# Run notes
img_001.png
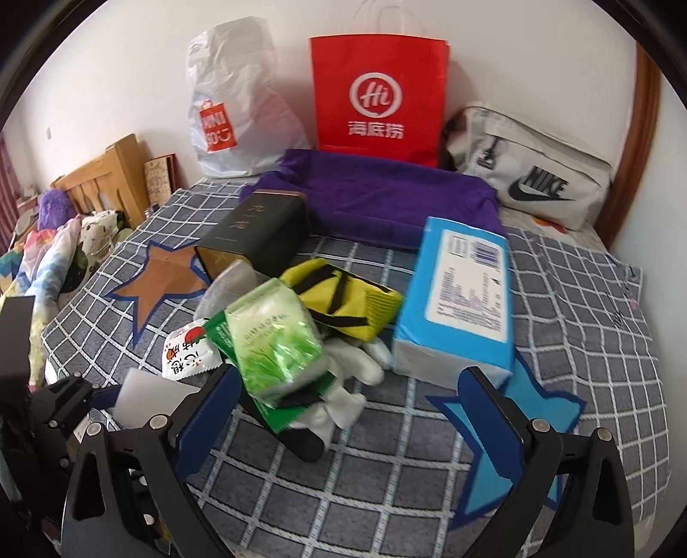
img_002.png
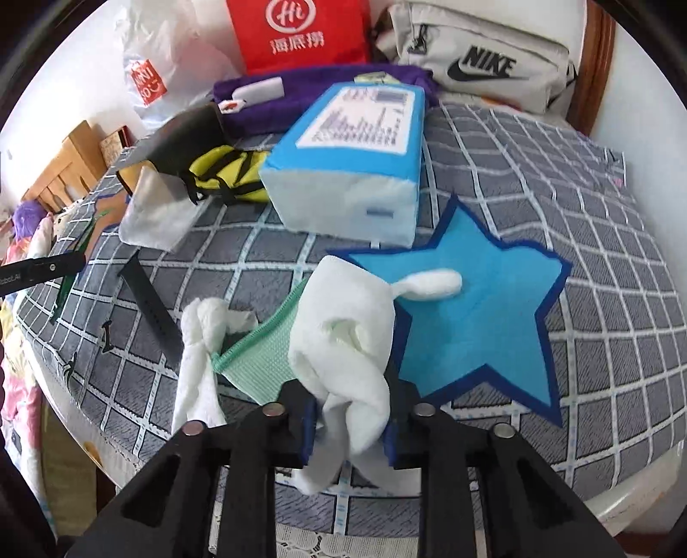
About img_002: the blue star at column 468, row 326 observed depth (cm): 13.0
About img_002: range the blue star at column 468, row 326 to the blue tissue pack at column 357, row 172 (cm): 9.8
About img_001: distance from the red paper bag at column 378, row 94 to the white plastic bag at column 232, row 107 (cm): 24.4
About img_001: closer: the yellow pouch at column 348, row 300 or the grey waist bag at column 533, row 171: yellow pouch
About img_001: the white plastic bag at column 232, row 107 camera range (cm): 33.0
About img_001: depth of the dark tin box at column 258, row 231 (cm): 23.9
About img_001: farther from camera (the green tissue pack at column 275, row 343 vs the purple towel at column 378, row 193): purple towel
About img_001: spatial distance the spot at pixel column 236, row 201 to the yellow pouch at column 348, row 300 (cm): 31.0
